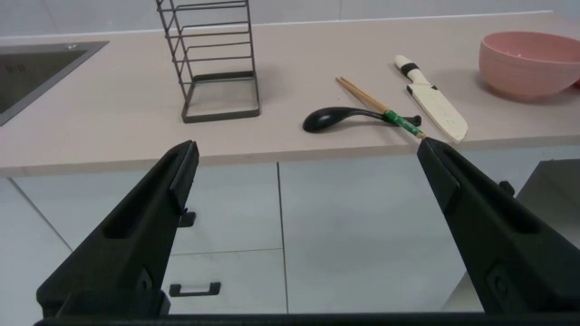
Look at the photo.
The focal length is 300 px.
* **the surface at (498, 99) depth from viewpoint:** 46.8cm
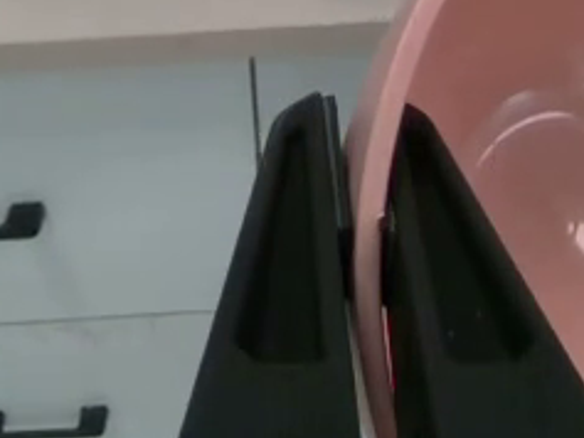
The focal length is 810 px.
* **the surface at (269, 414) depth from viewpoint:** 7.0cm
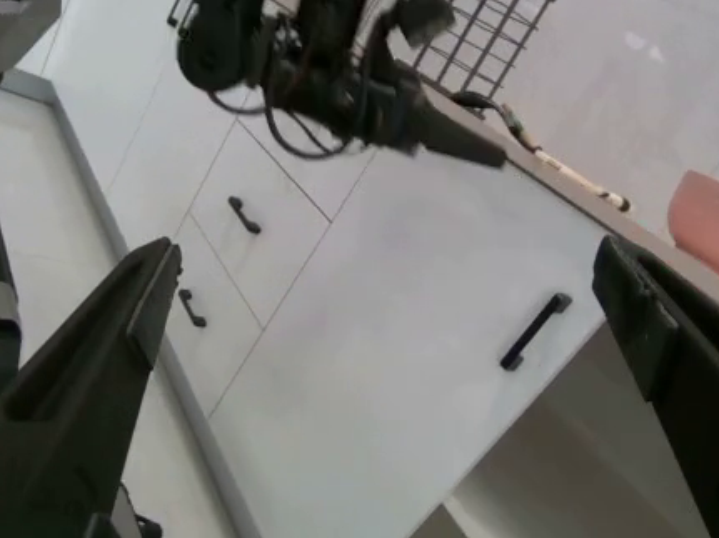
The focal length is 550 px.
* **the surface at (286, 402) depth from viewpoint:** 86.4cm
